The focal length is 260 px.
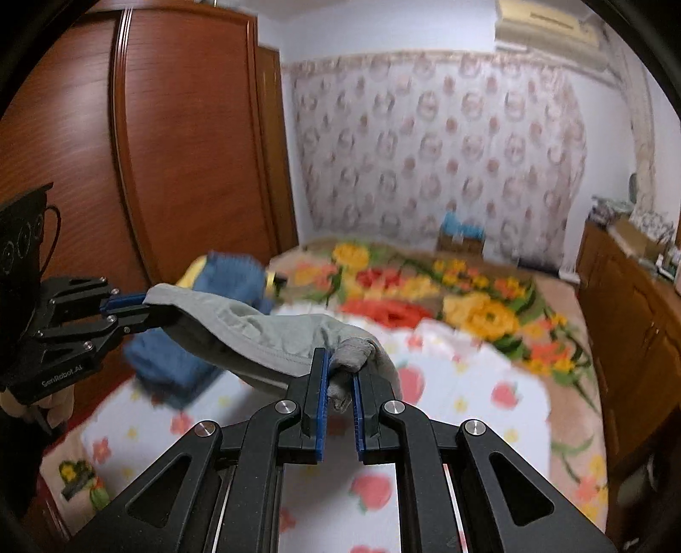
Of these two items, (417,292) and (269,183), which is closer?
(417,292)

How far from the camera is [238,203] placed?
3.639 feet

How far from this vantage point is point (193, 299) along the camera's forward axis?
16.9 centimetres

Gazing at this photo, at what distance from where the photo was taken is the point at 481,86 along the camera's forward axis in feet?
4.000

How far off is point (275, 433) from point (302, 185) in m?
2.404

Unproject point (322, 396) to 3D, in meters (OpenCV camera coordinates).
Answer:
(-0.005, 0.037, 0.088)

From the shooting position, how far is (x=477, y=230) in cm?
171.0

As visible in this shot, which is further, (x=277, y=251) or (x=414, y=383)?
(x=277, y=251)

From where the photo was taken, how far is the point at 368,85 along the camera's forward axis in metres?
1.554

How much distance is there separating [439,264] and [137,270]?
4.302ft

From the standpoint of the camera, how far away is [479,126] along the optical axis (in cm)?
139.8

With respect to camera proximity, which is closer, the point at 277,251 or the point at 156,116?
the point at 156,116

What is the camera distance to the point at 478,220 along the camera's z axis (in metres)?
1.752

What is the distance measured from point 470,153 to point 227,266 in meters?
1.840

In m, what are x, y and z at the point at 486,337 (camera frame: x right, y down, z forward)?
(0.519, 0.161, 0.808)

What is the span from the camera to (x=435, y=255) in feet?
4.410

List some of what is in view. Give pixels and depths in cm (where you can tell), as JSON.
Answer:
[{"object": "pants", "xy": [255, 332]}, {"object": "floral blanket", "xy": [425, 289], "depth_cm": 108.5}, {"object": "wooden wardrobe", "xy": [178, 141], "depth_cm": 73.9}]

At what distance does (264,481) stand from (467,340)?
0.691 meters
